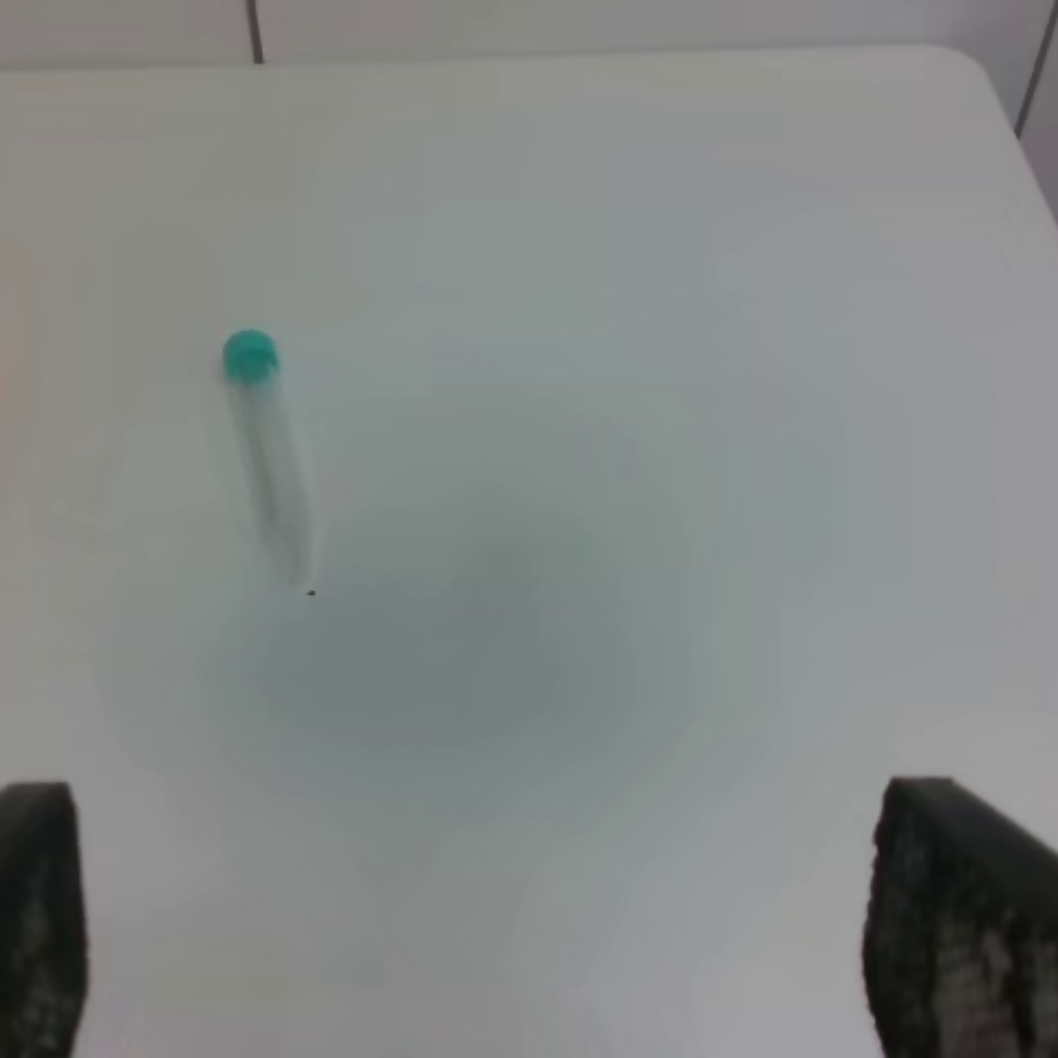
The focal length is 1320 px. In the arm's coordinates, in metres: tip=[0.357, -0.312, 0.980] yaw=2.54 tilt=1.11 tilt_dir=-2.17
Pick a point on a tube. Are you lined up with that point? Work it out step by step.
Tube: pixel (270, 459)
Where the gripper would land if lowered straight down: below the image
Error right in the image: about -0.065 m
Error up in the image: about 0.295 m
Image right, in the arm's axes = (cos(yaw), sin(yaw)) = (cos(2.54), sin(2.54)) = (-0.824, 0.566)
Image up, in the arm's axes = (-sin(yaw), cos(yaw)) = (-0.566, -0.824)
Move = error right * image right + error up * image up = -0.065 * (-0.824, 0.566) + 0.295 * (-0.566, -0.824) = (-0.113, -0.280) m
New position = tip + move = (0.357, -0.312) + (-0.113, -0.280) = (0.244, -0.592) m
Distance to move = sqrt((-0.113)^2 + (-0.280)^2) = 0.302 m
Lined up (within 0.02 m)? 0.302 >= 0.02, so no
